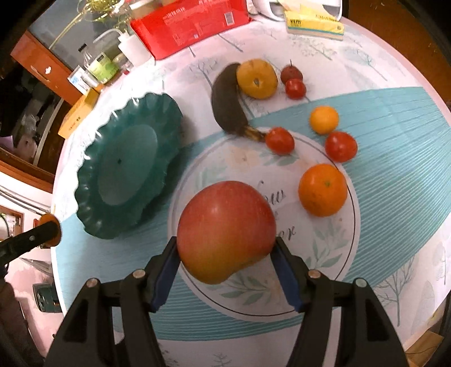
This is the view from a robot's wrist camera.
- Tell me the width of the red apple at column 226, row 231 in the real world. I need it in inches.
= 2.3
- Could you check which is nearer to the camera, the red apple at column 226, row 231 or the small yellow fruit at column 324, row 117?
= red apple
- Let me check the distance from the small yellow fruit at column 324, row 117 to the red apple at column 226, row 231. I need it in inches.
= 6.0
